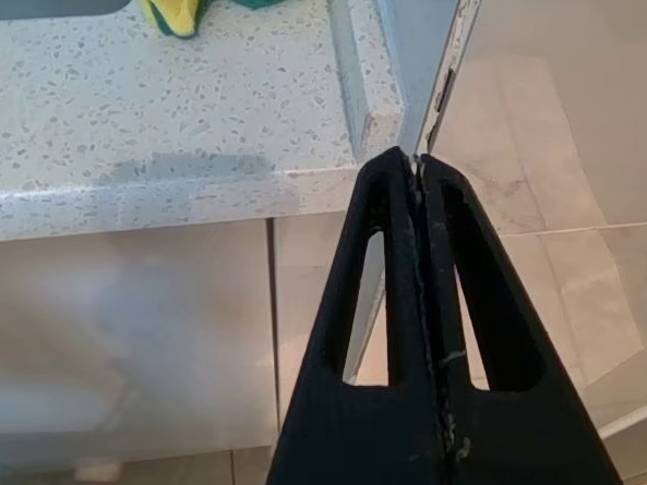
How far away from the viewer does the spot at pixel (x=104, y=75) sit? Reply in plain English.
It's about 35.7 cm away.
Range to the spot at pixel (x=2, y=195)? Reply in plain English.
I'd estimate 32.8 cm.
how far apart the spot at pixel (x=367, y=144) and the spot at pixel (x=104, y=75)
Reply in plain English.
Just about 14.0 cm.
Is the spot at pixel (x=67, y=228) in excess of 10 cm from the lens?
Yes
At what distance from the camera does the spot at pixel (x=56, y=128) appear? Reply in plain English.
I'd estimate 34.3 cm.
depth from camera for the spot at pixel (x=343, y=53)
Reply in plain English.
The spot at pixel (x=343, y=53) sits about 35.7 cm away.
